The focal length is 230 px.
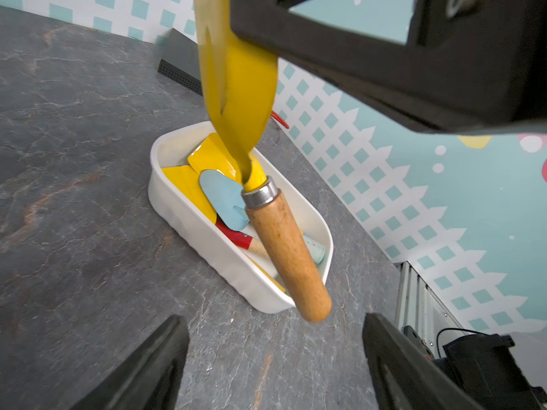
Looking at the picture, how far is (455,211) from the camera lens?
517 millimetres

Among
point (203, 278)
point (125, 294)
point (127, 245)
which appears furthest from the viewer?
point (203, 278)

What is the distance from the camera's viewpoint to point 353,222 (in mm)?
567

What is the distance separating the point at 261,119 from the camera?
90mm

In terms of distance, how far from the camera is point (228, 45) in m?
0.075

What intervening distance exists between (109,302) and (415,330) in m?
0.511

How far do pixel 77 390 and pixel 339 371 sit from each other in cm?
27.5

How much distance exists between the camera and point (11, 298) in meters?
0.167

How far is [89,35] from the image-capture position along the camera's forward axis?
366 millimetres

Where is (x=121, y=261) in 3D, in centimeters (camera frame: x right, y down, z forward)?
(-14.6, 5.1, 22.1)

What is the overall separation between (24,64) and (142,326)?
0.324 m

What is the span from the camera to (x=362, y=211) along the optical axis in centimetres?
63.7

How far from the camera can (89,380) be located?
6.64 inches

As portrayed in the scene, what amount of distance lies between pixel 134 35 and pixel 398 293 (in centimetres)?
76.7

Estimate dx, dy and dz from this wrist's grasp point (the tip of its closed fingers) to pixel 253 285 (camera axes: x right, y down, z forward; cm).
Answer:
(-2.1, 3.2, 14.8)

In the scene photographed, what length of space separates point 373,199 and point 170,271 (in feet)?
1.737

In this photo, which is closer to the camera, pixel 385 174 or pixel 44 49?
pixel 44 49

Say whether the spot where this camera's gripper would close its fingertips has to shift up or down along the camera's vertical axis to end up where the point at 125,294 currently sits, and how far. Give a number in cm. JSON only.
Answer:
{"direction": "down", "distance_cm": 2.8}

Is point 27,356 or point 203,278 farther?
point 203,278

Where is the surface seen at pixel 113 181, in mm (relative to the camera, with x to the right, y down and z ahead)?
(-182, -25, 259)

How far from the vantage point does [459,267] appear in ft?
1.789

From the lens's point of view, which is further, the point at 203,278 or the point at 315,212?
the point at 315,212

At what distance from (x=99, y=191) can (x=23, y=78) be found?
16.2 cm

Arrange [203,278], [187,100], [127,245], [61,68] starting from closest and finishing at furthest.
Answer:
[127,245] → [203,278] → [61,68] → [187,100]

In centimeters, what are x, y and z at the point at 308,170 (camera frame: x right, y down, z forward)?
(8.8, -8.2, 57.7)

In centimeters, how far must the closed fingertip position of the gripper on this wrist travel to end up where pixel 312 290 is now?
3.4

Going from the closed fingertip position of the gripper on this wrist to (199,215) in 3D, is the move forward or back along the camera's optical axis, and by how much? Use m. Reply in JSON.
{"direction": "forward", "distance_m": 0.126}
